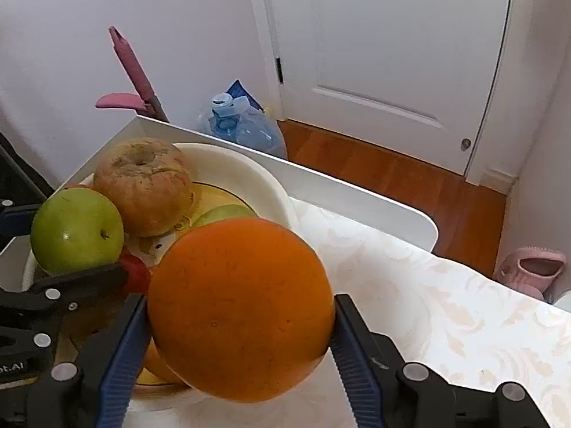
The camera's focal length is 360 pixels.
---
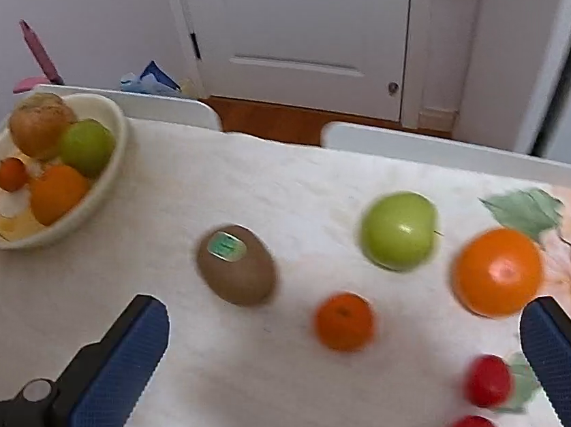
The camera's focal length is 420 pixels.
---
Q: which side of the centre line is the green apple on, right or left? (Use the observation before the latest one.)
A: left
